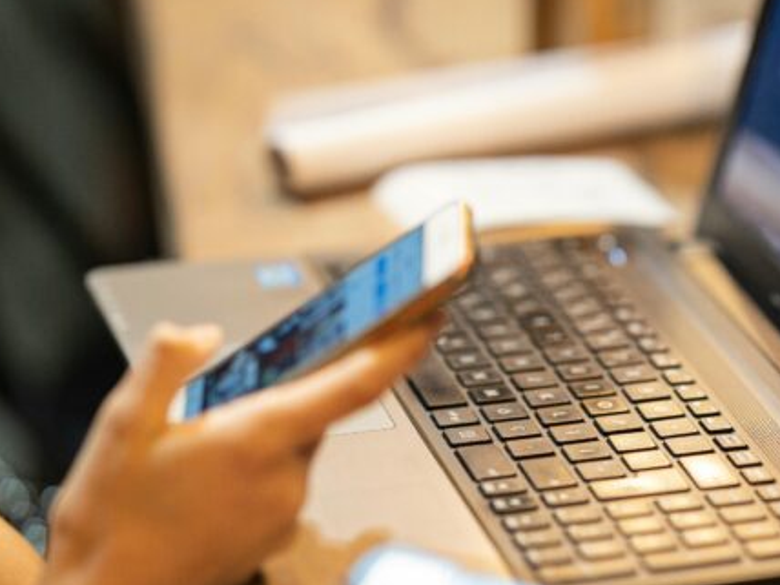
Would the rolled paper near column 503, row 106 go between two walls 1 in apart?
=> No
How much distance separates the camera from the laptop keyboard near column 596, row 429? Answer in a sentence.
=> The laptop keyboard near column 596, row 429 lies at roughly 1.330 m from the camera.
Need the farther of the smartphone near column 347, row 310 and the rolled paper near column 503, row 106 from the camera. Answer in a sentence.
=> Of the smartphone near column 347, row 310 and the rolled paper near column 503, row 106, the one sitting further away is the rolled paper.
